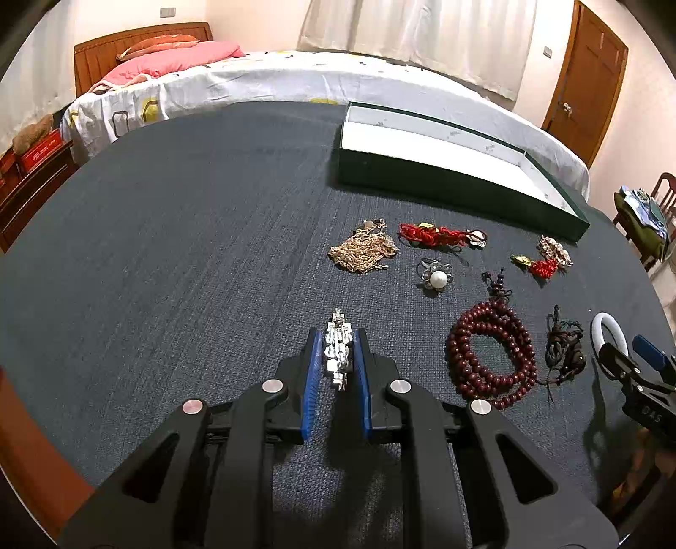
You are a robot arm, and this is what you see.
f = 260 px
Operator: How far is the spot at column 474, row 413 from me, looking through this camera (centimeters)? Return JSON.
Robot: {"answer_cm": 6.1}
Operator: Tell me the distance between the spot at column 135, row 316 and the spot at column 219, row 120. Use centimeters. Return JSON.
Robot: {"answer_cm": 33.9}
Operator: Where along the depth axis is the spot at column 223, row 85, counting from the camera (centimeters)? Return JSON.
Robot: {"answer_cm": 50.5}
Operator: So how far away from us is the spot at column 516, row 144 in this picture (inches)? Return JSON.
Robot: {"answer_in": 19.7}
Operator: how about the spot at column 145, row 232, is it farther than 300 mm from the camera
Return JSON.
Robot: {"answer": false}
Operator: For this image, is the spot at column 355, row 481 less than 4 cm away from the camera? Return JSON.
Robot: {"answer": false}
